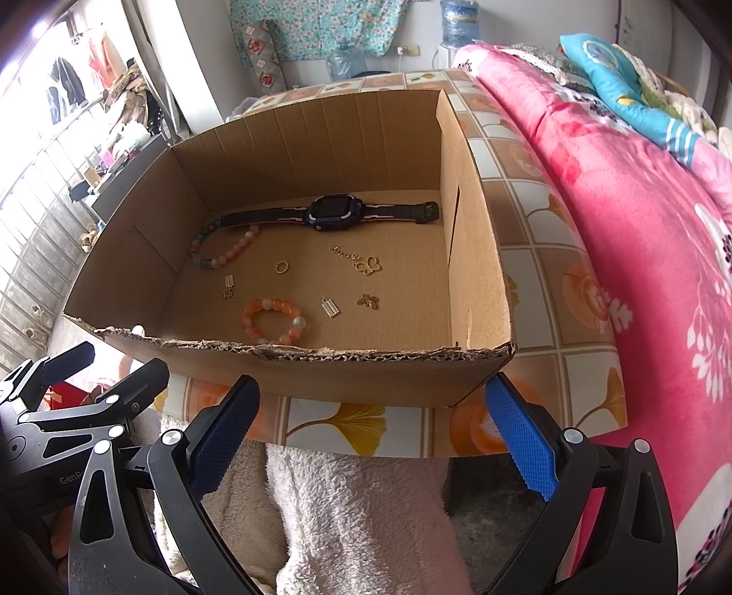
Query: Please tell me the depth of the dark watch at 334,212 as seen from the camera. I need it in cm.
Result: Depth: 24.8 cm.
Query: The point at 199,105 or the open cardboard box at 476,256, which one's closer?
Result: The open cardboard box at 476,256 is nearer.
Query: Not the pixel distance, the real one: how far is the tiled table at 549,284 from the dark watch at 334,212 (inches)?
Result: 7.8 in
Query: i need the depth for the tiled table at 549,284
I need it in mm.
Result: That's 197 mm.
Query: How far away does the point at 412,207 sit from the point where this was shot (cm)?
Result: 24.9 cm.
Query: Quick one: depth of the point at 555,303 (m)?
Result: I'd say 0.188 m.
